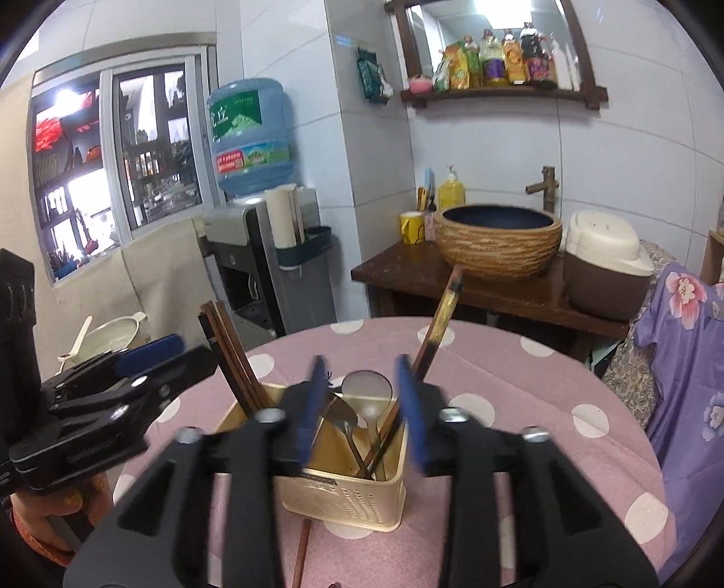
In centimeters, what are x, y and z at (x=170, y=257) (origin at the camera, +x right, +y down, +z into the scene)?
(-67.8, -12.6, 81.7)

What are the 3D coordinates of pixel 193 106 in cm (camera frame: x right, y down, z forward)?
(-64.0, -71.4, 74.2)

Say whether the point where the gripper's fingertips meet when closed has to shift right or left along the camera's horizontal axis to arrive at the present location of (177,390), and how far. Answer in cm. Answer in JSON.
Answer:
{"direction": "left", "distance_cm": 9.2}

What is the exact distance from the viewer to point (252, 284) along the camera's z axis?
0.870m

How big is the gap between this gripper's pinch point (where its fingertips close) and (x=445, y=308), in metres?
0.071

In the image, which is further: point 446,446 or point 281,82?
point 281,82

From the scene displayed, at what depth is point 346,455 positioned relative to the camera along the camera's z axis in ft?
0.765

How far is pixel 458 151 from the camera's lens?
89.8cm

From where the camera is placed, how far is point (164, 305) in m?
0.824

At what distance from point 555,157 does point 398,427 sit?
3.207 feet

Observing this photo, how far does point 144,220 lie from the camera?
2.500 ft

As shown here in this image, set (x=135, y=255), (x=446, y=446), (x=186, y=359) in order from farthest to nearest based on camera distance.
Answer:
(x=135, y=255) > (x=186, y=359) > (x=446, y=446)

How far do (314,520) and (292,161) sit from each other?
0.982 meters

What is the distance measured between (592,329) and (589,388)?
0.743 ft

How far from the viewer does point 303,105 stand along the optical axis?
74.1 cm

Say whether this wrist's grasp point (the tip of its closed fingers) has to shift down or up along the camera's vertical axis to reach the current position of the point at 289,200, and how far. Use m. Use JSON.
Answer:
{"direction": "up", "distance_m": 0.281}

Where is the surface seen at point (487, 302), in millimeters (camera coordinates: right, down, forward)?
(296, 23, 602)

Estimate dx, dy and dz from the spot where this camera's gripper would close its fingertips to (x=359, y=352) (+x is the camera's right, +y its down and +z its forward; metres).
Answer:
(-0.003, 0.070, 0.359)

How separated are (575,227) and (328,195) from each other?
71.3 cm

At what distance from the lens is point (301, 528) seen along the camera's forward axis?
213mm

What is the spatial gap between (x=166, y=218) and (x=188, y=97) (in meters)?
0.487

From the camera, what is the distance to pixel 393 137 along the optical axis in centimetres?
90.1

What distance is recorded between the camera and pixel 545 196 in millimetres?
709

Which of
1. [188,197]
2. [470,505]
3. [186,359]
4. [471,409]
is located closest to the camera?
[470,505]

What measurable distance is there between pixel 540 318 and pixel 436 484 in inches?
17.83

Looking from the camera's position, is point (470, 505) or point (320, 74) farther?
point (320, 74)
